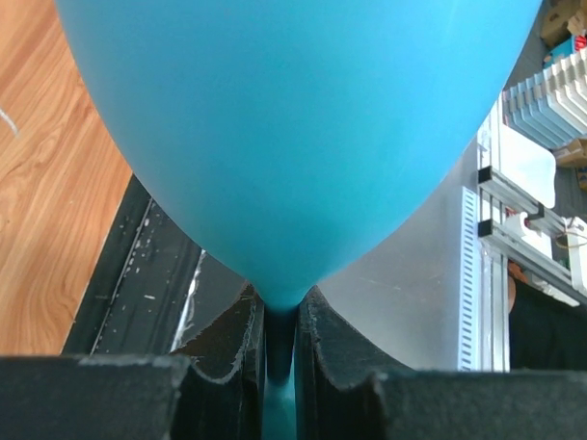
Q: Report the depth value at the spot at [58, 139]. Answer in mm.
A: About 370 millimetres
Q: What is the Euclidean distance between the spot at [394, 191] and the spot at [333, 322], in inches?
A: About 1.3 inches
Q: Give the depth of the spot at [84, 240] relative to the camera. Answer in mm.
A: About 360 millimetres
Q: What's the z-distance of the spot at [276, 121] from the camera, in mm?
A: About 67 millimetres
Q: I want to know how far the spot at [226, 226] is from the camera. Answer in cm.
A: About 8.4 centimetres
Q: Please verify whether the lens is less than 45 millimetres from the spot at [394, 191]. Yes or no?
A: No
